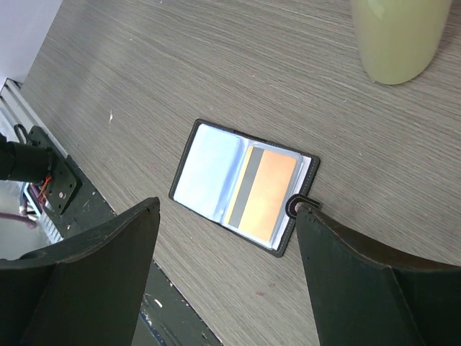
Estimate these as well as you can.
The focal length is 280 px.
> Give the straight-line distance between the card holder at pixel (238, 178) and the tool tip.
14.9 centimetres
